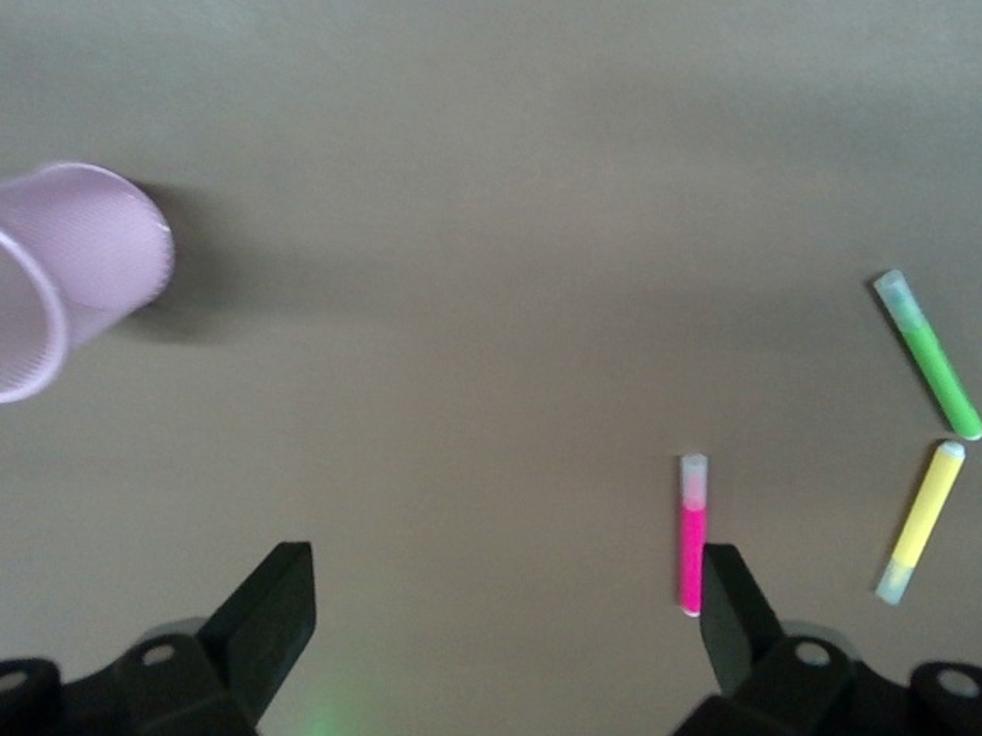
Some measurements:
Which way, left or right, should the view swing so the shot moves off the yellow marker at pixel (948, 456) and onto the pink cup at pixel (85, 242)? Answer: left
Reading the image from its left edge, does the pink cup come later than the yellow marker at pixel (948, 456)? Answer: no
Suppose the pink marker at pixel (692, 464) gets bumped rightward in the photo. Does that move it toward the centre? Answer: no
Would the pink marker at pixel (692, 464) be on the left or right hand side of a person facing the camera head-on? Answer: left
